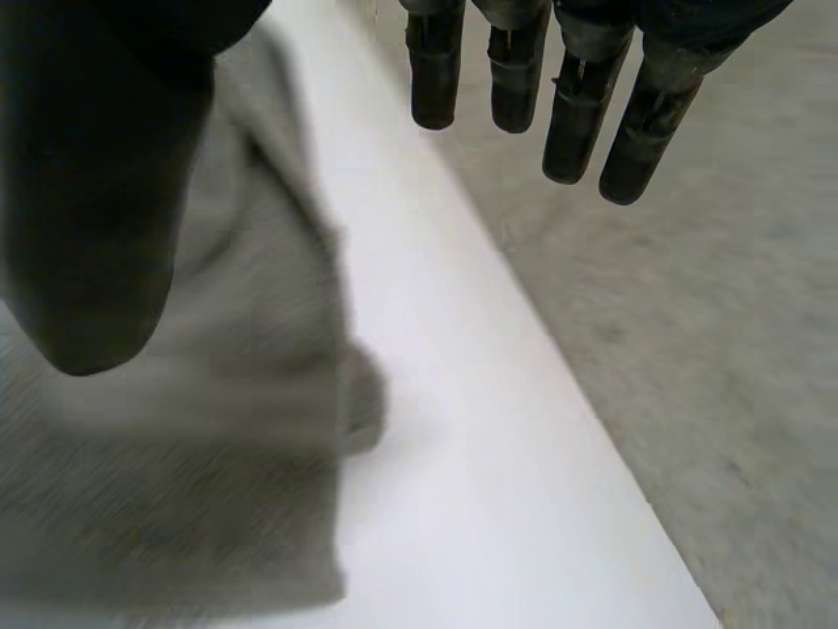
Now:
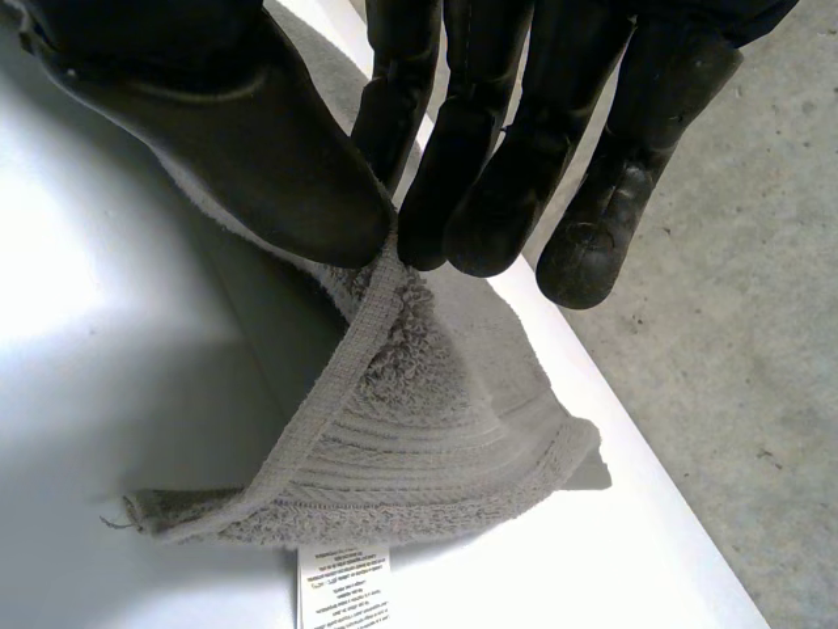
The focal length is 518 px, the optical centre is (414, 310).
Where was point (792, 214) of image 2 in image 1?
[767, 228]
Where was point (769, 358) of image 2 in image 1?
[740, 372]
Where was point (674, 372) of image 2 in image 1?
[648, 383]
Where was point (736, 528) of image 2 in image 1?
[703, 543]
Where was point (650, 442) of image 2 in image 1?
[621, 451]
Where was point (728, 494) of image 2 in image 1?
[696, 508]
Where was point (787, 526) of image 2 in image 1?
[753, 543]
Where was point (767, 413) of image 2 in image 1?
[737, 427]
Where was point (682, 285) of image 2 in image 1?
[658, 295]
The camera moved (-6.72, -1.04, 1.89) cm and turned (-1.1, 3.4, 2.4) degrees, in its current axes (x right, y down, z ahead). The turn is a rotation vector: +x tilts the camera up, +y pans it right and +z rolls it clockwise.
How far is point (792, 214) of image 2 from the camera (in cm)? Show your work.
In image 1: (767, 228)
Lens distortion: small
With the camera's turn undone = (767, 228) rotated by (1.1, -3.4, -2.4) degrees = (721, 207)
Disparity in x = 721 - 792 = -71 px
Pixels from centre = 721 - 414 = 307 px
Depth = (focal length * move right - pixels from centre * move ahead) / disparity = (518 * (-6.72) - 307 * 1.89) / (-71) = (-3480.96 - 580.23) / (-71) = -4061.19 / (-71) = 57.2 cm
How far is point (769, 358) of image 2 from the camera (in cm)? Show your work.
In image 1: (740, 372)
Lens distortion: small
With the camera's turn undone = (740, 372) rotated by (1.1, -3.4, -2.4) degrees = (700, 347)
Disparity in x = 700 - 769 = -69 px
Pixels from centre = 700 - 414 = 286 px
Depth = (focal length * move right - pixels from centre * move ahead) / disparity = (518 * (-6.72) - 286 * 1.89) / (-69) = (-3480.96 - 540.54) / (-69) = -4021.5 / (-69) = 58.3 cm
